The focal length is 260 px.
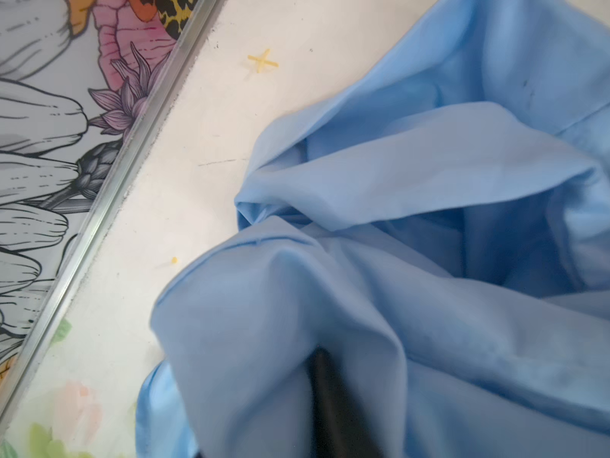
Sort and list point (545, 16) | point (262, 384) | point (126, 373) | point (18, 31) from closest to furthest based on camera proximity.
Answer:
point (262, 384) → point (545, 16) → point (18, 31) → point (126, 373)

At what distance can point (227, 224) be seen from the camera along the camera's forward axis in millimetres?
179

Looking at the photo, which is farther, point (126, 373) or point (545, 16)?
point (126, 373)

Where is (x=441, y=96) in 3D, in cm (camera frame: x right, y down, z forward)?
(7.8, -7.2, 15.1)

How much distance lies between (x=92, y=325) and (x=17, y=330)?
0.385 feet

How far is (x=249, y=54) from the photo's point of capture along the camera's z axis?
0.184 metres

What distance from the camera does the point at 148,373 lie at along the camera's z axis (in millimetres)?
177

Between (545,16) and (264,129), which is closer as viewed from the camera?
(545,16)

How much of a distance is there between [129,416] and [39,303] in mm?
152

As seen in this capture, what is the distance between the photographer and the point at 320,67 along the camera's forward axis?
180 mm

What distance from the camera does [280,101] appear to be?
181 mm

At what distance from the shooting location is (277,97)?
0.181 m

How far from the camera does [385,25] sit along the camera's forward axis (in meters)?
0.179

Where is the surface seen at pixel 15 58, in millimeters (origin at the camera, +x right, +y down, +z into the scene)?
(-172, -94, 138)

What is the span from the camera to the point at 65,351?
0.181m

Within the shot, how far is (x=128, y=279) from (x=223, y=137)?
0.392 ft

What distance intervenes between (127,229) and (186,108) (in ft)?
0.310
